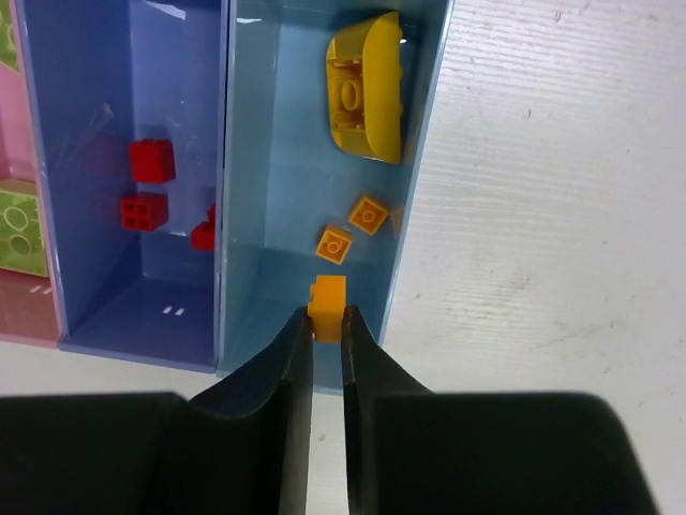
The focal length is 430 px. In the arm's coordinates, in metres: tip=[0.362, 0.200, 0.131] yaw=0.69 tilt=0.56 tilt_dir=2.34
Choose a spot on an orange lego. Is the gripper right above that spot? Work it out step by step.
Orange lego: pixel (368, 215)
Going straight down, the gripper lands at: (344, 245)
Gap right in the image: about 0.013 m
Gap up in the image: about 0.017 m
Image right, in the arm's axes = (cos(yaw), sin(yaw)) = (cos(0.69), sin(0.69)) = (0.771, 0.637)
Image up, in the arm's axes = (-sin(yaw), cos(yaw)) = (-0.637, 0.771)
Move = gap right * image right + gap up * image up = 0.013 * (0.771, 0.637) + 0.017 * (-0.637, 0.771) = (-0.001, 0.021) m
Target = tip + move = (0.362, 0.200) + (-0.001, 0.021) = (0.361, 0.221) m
Distance to move = sqrt((-0.001)^2 + 0.021^2) = 0.021 m
Lined up (within 0.02 m)? 0.021 >= 0.02, so no
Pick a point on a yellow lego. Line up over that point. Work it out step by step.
Yellow lego: pixel (362, 53)
Going straight down, the gripper lands at: (344, 245)
Gap right in the image: about 0.010 m
Gap up in the image: about 0.091 m
Image right, in the arm's axes = (cos(yaw), sin(yaw)) = (cos(0.69), sin(0.69)) = (0.771, 0.637)
Image up, in the arm's axes = (-sin(yaw), cos(yaw)) = (-0.637, 0.771)
Move = gap right * image right + gap up * image up = 0.010 * (0.771, 0.637) + 0.091 * (-0.637, 0.771) = (-0.050, 0.077) m
Target = tip + move = (0.362, 0.200) + (-0.050, 0.077) = (0.312, 0.277) m
Distance to move = sqrt((-0.050)^2 + 0.077^2) = 0.092 m
Lined up before the move (within 0.02 m)? 0.092 >= 0.02, so no
